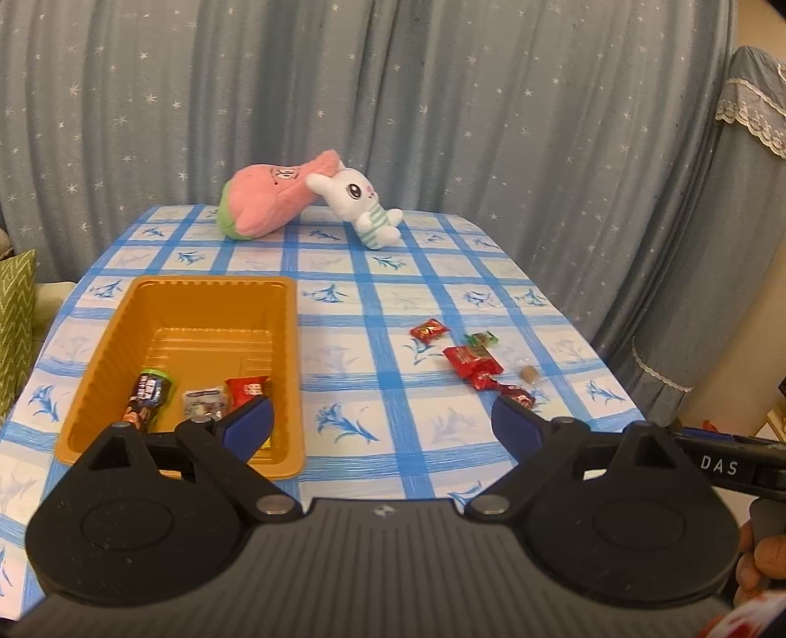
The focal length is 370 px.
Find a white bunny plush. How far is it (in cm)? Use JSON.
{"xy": [350, 196], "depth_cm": 60.2}
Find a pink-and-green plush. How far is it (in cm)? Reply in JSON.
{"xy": [263, 196], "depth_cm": 58.6}
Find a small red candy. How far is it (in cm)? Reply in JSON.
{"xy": [432, 329], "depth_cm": 48.8}
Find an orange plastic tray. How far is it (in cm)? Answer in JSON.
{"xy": [206, 331], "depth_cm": 43.2}
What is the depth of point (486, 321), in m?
0.543
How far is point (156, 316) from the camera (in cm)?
40.8
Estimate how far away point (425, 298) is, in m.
0.569
